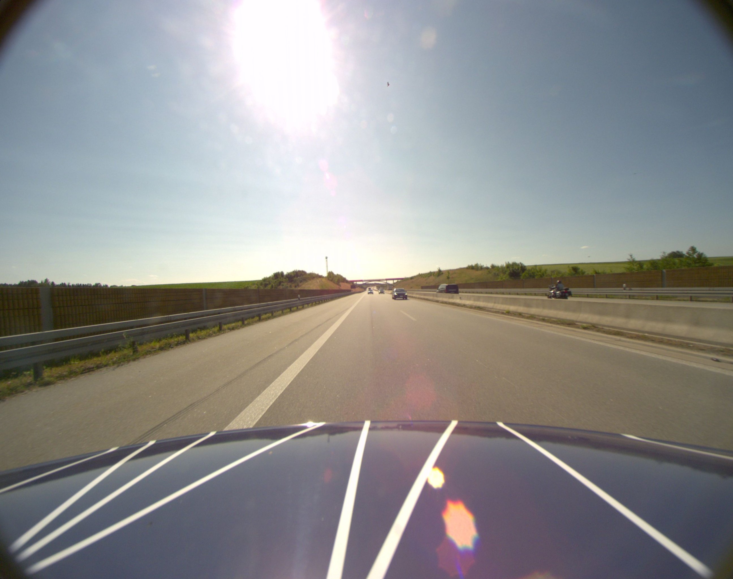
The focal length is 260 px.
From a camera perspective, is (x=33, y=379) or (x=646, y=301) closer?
(x=33, y=379)

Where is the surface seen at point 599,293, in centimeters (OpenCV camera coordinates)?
(1559, 8, 1734)

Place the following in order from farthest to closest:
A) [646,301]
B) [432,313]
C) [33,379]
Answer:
[646,301], [432,313], [33,379]

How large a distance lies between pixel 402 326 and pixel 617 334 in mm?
6798

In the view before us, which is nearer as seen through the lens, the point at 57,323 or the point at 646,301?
the point at 57,323

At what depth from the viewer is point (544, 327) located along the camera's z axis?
9.64 m

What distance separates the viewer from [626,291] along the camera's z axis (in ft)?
69.4

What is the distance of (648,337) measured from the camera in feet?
22.6

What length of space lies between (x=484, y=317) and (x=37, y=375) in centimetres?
1478

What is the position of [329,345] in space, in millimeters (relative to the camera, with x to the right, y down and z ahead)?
(-1158, 1612, 7830)

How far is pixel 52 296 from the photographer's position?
21.3ft

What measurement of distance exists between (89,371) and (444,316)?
13671 millimetres

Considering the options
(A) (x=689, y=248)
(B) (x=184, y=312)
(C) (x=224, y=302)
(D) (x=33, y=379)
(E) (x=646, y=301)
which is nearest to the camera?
(D) (x=33, y=379)

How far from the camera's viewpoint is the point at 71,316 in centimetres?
686

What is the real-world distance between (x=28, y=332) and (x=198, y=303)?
5920 mm

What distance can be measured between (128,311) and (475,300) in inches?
735

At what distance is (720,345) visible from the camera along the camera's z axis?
5.48 meters

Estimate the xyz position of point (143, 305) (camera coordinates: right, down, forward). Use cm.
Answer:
(-787, 47, 902)

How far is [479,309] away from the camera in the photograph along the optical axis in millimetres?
16818

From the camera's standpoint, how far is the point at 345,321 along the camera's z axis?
1363 centimetres

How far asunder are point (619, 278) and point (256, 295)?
31206 millimetres

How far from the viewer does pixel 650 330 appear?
6.96 metres
